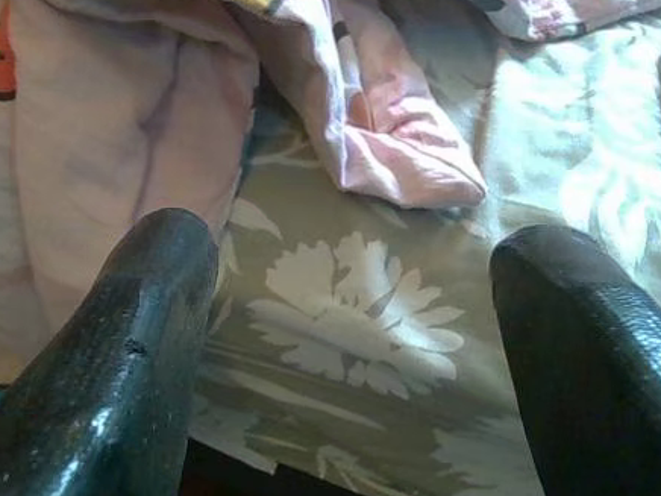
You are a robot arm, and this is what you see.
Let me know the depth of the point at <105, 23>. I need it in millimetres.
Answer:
275mm or so.
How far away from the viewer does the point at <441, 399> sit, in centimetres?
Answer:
Estimated at 31.7cm.
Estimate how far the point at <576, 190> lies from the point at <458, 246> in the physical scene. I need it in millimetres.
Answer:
Around 75mm.
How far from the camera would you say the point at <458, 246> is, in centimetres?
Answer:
Roughly 30.9cm from the viewpoint.
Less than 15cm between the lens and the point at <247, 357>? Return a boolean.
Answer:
false
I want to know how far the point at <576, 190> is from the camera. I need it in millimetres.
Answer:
It's roughly 327mm from the lens.
